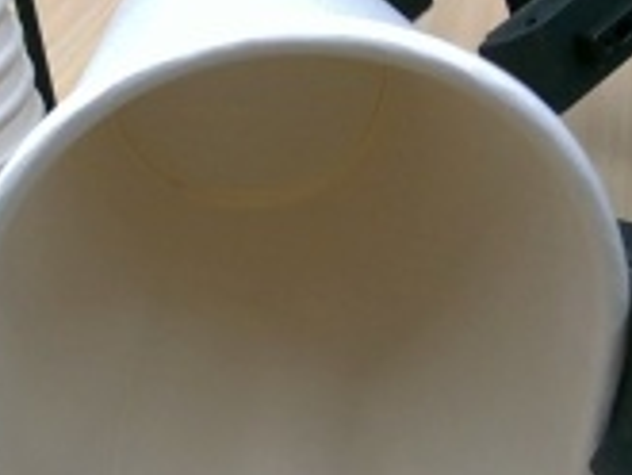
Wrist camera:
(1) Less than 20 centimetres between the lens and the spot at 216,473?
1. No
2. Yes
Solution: 2. Yes
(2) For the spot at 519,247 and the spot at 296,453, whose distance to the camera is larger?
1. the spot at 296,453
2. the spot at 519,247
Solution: 1. the spot at 296,453
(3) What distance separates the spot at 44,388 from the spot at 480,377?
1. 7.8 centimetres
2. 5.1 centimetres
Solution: 2. 5.1 centimetres
